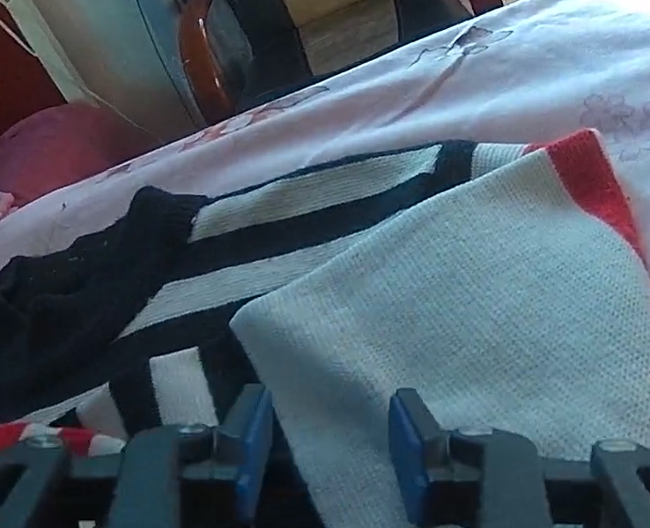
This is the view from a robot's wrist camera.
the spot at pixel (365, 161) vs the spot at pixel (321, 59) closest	the spot at pixel (365, 161)
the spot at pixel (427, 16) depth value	1.21 metres
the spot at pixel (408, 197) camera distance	0.26 metres
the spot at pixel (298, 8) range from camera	1.37 metres
